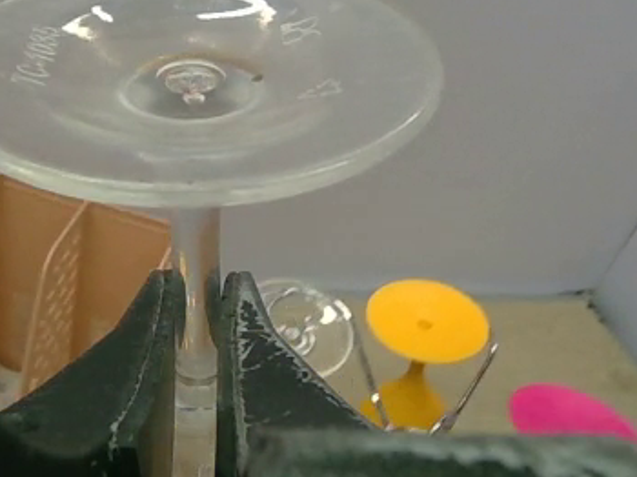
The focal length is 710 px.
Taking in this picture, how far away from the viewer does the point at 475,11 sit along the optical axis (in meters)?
0.78

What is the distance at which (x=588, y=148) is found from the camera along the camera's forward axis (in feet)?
3.16

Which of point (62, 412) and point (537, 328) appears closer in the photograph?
point (62, 412)

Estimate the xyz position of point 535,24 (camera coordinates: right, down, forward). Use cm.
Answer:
(24.7, -24.4, 81.2)

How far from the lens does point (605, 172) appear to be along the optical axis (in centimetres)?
100.2

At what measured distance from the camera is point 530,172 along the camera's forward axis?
964 millimetres

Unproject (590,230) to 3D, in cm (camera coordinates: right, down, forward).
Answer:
(39.3, -1.5, 107.6)

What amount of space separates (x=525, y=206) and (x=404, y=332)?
0.61 m

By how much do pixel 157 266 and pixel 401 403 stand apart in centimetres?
23.7

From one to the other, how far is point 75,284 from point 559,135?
63.8cm

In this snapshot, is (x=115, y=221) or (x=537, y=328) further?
(x=537, y=328)

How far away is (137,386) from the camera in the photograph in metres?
0.09

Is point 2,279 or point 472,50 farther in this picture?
point 472,50

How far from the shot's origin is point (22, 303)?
648 mm

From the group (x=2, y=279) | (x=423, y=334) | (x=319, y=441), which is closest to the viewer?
(x=319, y=441)

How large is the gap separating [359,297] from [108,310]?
436 mm

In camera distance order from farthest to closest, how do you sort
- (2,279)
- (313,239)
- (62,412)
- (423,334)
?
(313,239) → (2,279) → (423,334) → (62,412)

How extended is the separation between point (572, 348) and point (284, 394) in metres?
1.01

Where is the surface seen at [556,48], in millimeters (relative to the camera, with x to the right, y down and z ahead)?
(277, -224, 841)

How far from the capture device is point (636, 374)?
1.02 metres

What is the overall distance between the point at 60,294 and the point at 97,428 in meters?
0.54

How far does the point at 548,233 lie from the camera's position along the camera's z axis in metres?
1.05

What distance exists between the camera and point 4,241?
603mm
